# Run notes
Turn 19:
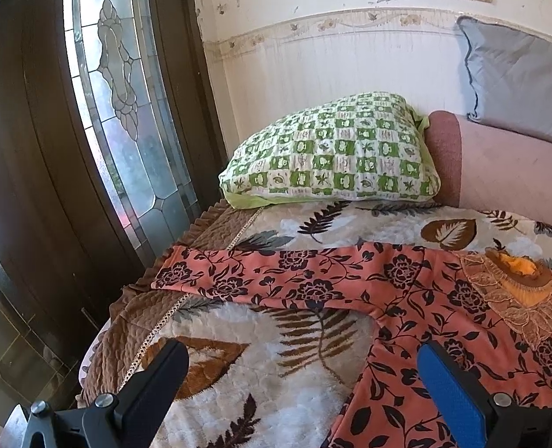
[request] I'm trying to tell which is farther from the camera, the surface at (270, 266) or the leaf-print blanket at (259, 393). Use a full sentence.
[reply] Given the surface at (270, 266) and the leaf-print blanket at (259, 393), the farther one from the lens is the surface at (270, 266).
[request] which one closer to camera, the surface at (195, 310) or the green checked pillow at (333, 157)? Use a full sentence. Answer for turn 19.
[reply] From the camera's viewpoint, the closer of the surface at (195, 310) and the green checked pillow at (333, 157) is the surface at (195, 310).
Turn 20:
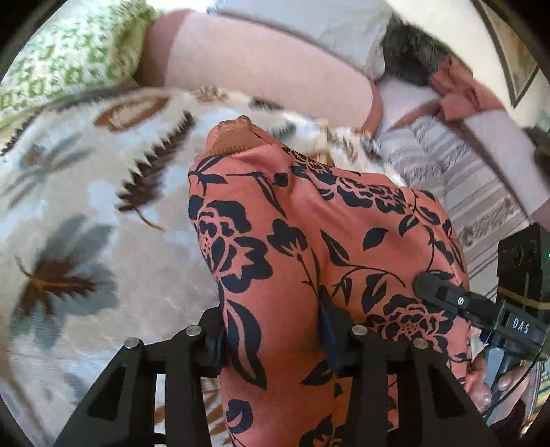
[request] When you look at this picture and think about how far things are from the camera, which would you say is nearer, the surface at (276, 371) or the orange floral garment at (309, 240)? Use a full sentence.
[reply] Of the two, the surface at (276, 371) and the orange floral garment at (309, 240), the one nearest the camera is the surface at (276, 371).
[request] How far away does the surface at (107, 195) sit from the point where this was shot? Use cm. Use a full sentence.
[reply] Relative to the camera, the surface at (107, 195) sits at a depth of 19.0 centimetres.
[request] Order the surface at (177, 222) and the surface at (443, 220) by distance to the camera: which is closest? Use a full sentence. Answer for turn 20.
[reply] The nearer to the camera, of the surface at (177, 222) and the surface at (443, 220), is the surface at (443, 220).
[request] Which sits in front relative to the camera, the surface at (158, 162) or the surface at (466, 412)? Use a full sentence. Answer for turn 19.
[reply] Out of the surface at (158, 162) and the surface at (466, 412), closest to the camera is the surface at (466, 412).
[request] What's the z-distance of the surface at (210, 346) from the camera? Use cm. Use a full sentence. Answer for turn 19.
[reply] The photo places the surface at (210, 346) at a depth of 34.4 centimetres.
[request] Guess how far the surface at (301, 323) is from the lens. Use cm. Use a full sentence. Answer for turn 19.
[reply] The surface at (301, 323) lies at roughly 35.8 centimetres from the camera.
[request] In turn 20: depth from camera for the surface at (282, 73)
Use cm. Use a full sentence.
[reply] The photo places the surface at (282, 73) at a depth of 43.7 centimetres.
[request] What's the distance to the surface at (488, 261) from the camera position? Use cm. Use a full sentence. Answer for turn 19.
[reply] From the lens, the surface at (488, 261) is about 36.5 centimetres away.
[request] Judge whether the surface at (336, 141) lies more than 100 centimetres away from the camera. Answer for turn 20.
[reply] nope
